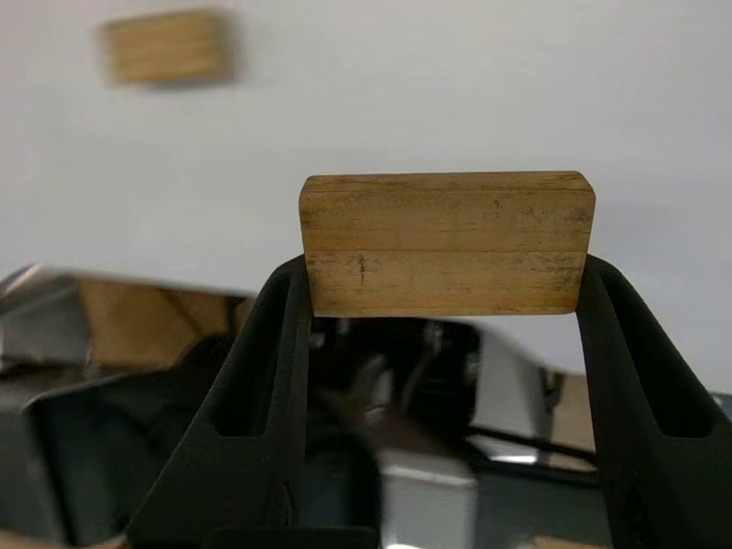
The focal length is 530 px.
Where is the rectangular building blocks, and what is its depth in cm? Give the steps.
Location: (446, 242)
Endpoints: (303, 247), (588, 242)
Size in the image = sqrt((588 - 303)^2 + (247 - 242)^2) = 285 px
Real size ≈ 6.8 cm
Distance from the camera = focal length * real size / size in the image = 530 * 6.8 / 285 = 12.6 cm
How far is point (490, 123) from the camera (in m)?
0.259
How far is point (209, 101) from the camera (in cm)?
28.6
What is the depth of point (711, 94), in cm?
24.4
